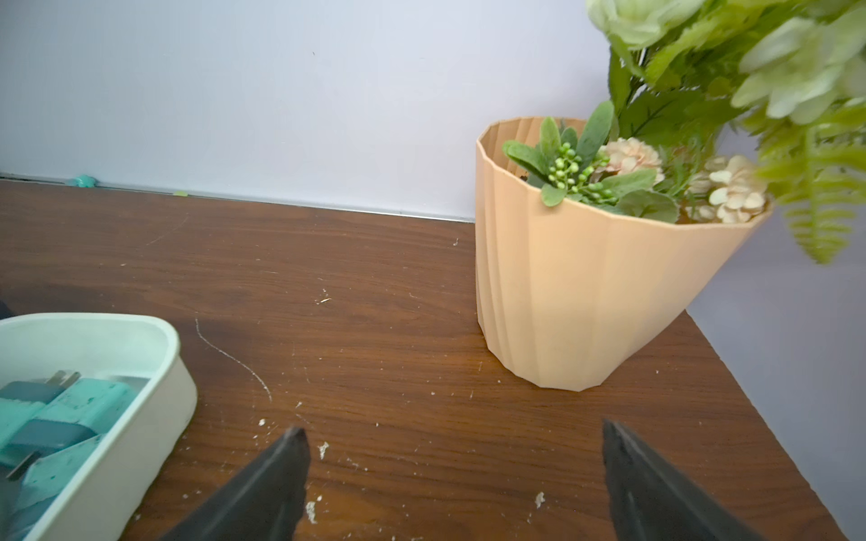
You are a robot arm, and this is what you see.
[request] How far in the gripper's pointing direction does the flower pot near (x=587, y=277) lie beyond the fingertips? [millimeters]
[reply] 104
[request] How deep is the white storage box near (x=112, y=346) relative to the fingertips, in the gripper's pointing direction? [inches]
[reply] 5.3
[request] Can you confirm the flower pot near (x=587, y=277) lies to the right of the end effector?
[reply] Yep.
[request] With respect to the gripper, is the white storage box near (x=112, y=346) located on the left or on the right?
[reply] left
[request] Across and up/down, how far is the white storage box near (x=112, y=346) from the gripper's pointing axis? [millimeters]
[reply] 276 left / 75 down
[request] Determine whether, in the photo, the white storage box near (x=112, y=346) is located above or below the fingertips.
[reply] Above.
